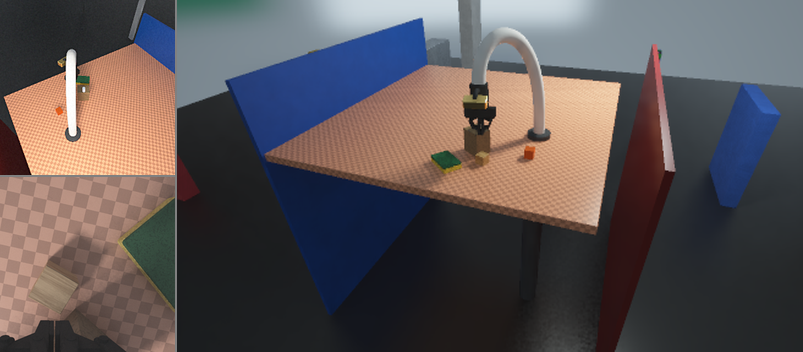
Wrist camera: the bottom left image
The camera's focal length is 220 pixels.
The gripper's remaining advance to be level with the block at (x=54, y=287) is 72 mm.
